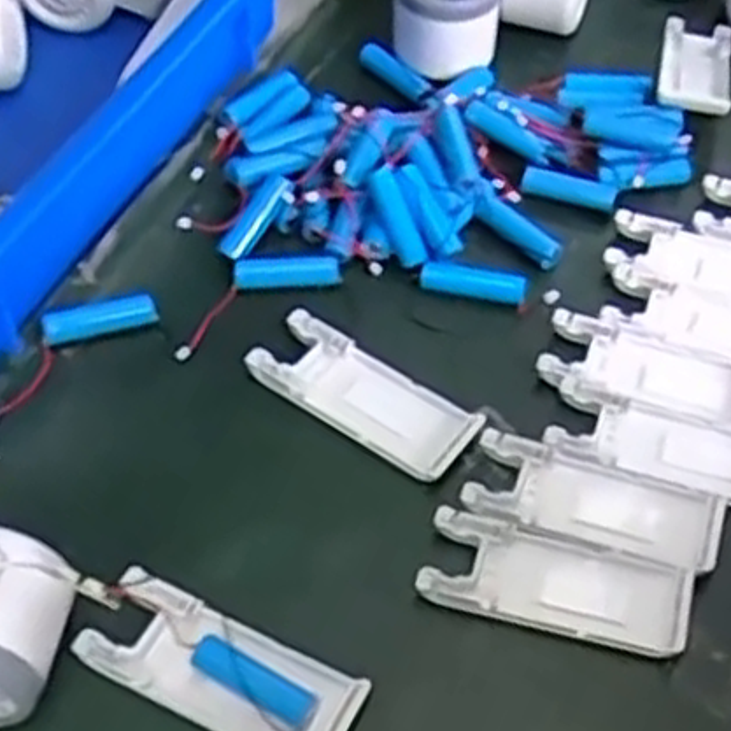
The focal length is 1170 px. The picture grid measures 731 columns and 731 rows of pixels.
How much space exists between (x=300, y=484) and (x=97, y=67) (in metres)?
0.326

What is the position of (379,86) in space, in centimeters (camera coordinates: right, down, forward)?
(0.8, -16.0, 66.8)

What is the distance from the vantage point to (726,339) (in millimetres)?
546

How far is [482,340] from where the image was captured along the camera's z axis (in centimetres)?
55.1

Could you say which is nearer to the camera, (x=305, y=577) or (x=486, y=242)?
(x=305, y=577)

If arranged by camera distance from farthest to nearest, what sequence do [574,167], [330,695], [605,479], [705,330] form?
[574,167]
[705,330]
[605,479]
[330,695]

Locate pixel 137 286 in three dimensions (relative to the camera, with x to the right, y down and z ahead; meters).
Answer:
(-0.109, -0.038, 0.567)

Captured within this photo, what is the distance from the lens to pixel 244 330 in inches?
21.50

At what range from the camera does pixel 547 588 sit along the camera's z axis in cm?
46.2

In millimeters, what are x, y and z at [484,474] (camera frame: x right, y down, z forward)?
(52, 47, 504)

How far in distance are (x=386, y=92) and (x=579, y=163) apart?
0.123 m

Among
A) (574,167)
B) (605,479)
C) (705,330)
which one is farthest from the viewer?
(574,167)

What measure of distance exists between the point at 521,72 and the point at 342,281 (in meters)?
0.230

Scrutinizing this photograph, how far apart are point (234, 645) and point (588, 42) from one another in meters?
0.451

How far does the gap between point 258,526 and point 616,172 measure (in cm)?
27.9

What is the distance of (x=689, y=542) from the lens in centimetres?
47.2

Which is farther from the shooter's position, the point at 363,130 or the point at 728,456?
the point at 363,130

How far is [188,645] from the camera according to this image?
17.42 inches

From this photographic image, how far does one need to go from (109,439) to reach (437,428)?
0.460 ft

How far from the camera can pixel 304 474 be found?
0.500 meters

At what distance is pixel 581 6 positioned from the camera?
2.250 ft

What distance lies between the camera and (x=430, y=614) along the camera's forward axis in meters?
0.457

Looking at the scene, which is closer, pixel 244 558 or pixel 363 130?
pixel 244 558
